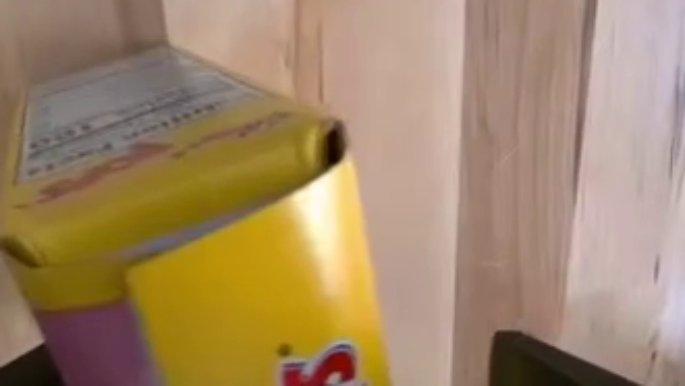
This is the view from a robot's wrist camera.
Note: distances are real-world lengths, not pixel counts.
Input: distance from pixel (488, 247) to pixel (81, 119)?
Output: The real-world distance between pixel (488, 247) and pixel (81, 119) is approximately 6.2 inches.
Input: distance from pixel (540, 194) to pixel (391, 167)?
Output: The real-world distance between pixel (540, 194) and pixel (391, 167) is approximately 2.2 inches.
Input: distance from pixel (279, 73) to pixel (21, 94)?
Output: The real-world distance between pixel (279, 73) and pixel (21, 94) is approximately 2.7 inches.
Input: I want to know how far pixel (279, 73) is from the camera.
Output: Looking through the camera, pixel (279, 73) is about 7.5 inches away.
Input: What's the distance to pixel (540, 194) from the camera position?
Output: The range from the camera to pixel (540, 194) is 9.2 inches.
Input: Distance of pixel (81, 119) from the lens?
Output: The camera is separated from pixel (81, 119) by 4.2 inches.
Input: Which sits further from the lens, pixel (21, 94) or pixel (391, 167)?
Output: Ranking pixel (391, 167) and pixel (21, 94) by depth, the farther comes out as pixel (391, 167).
